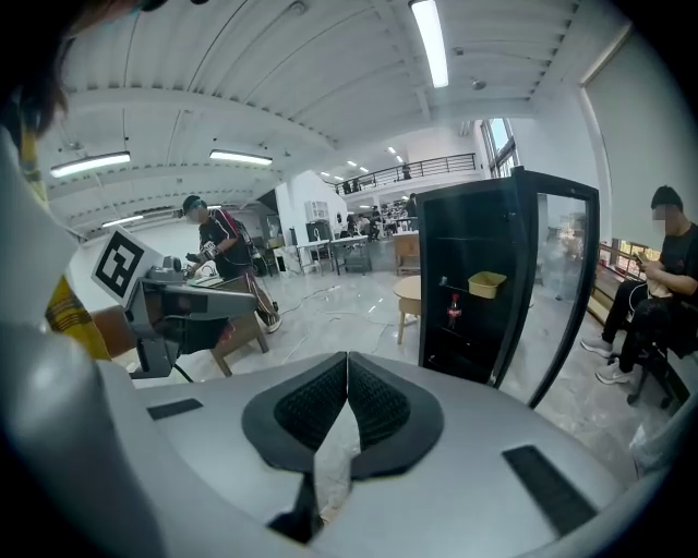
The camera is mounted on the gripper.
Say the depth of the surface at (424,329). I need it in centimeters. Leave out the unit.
68.7
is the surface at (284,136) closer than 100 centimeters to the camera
No.
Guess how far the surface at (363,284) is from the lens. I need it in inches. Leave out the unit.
108.0
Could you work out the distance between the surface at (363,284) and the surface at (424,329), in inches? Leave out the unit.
81.1
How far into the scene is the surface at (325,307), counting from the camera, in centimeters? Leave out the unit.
213.0
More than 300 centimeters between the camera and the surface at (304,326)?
No.
